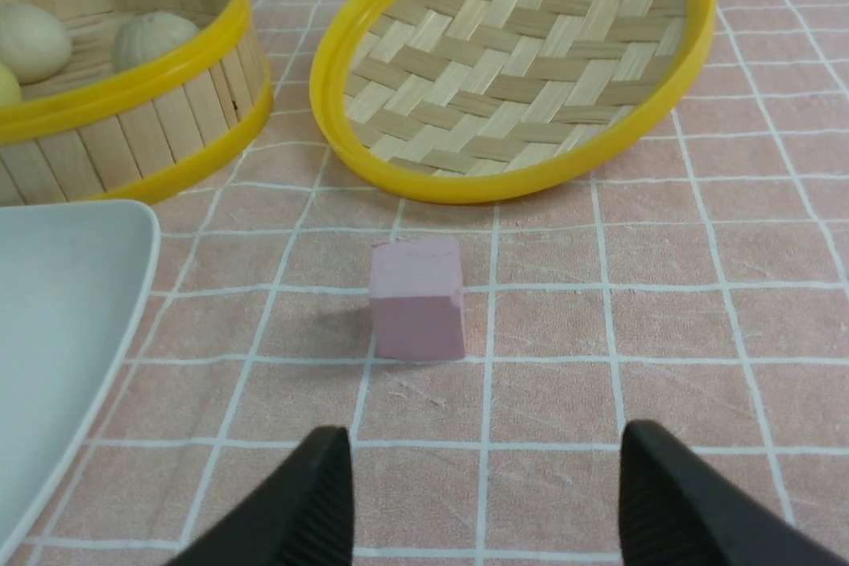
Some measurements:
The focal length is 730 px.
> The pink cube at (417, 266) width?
3.5 cm
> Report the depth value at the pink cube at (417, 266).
27.9 cm
